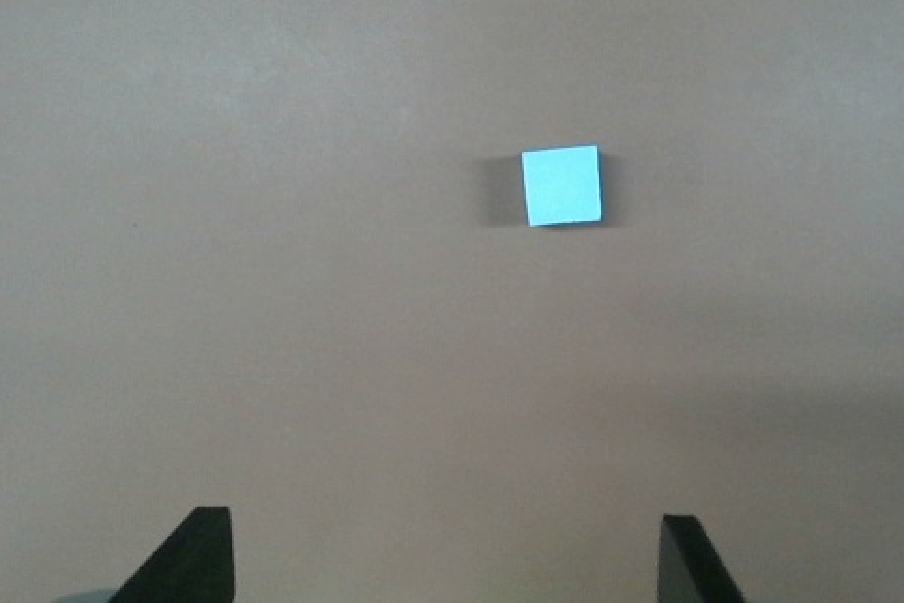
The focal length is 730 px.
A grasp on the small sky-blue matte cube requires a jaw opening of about 0.060 meters.
